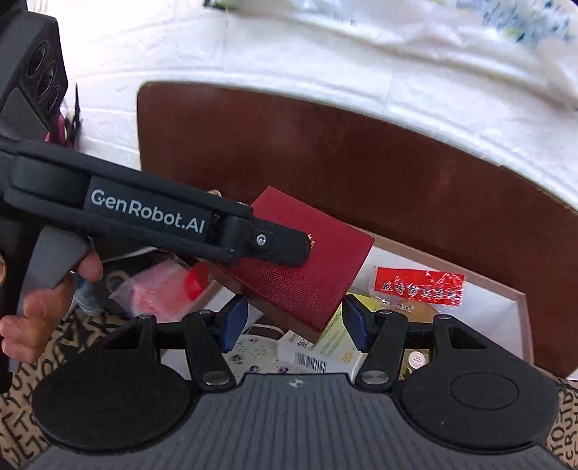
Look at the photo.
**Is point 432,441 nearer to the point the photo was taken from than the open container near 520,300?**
Yes.

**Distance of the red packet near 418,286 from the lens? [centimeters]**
Roughly 26.8 cm.

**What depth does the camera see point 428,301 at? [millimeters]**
259 mm.

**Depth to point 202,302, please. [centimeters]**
Depth: 20.6 cm.

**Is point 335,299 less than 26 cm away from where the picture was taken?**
Yes.

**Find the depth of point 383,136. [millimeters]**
Close to 238 mm.

